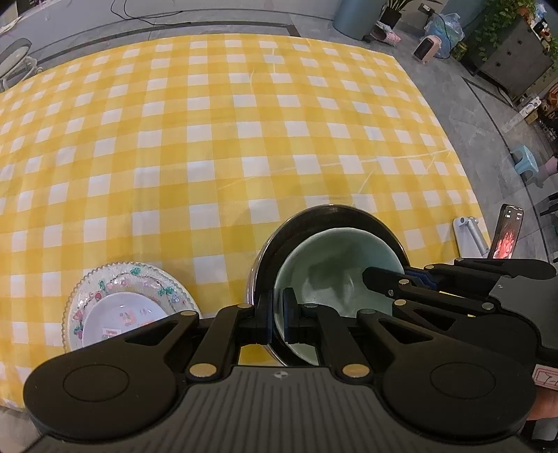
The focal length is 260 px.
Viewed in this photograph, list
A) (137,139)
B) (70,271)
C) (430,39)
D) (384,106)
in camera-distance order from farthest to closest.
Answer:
(430,39) → (384,106) → (137,139) → (70,271)

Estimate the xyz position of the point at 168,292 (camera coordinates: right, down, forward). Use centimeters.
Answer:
(-9.6, 5.1, 20.4)

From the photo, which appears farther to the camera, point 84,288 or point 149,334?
point 84,288

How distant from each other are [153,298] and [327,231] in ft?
0.512

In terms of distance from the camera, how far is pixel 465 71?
1567 millimetres

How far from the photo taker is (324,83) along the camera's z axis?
1.163 feet

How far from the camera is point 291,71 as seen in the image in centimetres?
34.8

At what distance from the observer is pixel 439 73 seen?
131.2 cm

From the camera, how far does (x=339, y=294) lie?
0.175 metres

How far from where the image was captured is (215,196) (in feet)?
0.839

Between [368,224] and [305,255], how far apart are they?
0.051 m

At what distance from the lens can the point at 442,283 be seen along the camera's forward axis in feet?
0.502

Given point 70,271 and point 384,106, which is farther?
point 384,106

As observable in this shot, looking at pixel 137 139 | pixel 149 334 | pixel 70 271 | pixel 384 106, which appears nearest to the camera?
pixel 149 334

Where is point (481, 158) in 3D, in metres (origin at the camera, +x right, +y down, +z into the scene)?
(1.118, -0.415, 1.076)

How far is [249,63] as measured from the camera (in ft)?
1.100

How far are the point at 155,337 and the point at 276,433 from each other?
5.4 cm

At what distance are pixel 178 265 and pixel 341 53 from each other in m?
0.465

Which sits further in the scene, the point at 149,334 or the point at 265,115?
the point at 265,115

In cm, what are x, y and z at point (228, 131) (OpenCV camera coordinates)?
(-6.0, -12.0, 28.5)

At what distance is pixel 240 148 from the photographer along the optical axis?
0.921 feet

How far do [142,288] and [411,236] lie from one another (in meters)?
0.302

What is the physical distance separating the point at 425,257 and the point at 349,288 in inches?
6.95
